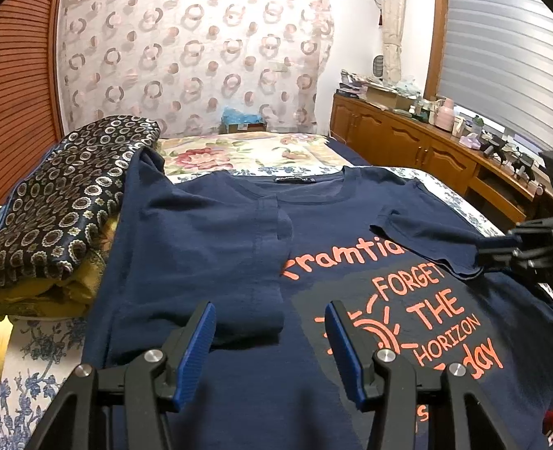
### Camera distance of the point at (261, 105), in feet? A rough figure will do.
Around 6 feet.

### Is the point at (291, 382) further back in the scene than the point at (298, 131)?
No.

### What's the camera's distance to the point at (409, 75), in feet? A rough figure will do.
Around 6 feet.

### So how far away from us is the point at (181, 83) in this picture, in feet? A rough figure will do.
Around 5 feet.

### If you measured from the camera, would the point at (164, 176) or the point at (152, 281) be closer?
The point at (152, 281).

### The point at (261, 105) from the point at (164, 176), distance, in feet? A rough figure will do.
Around 7 feet.

